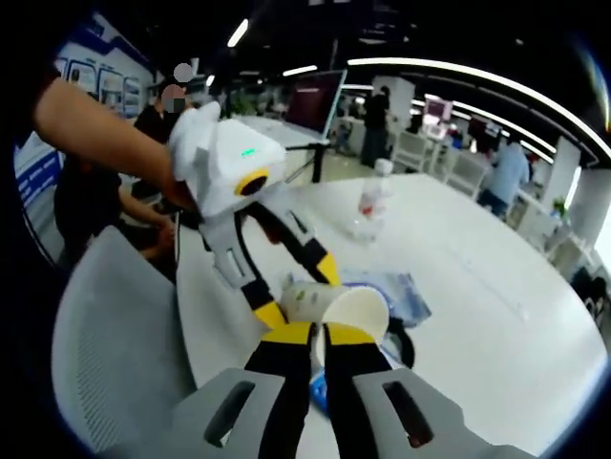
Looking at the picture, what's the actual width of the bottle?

53 mm

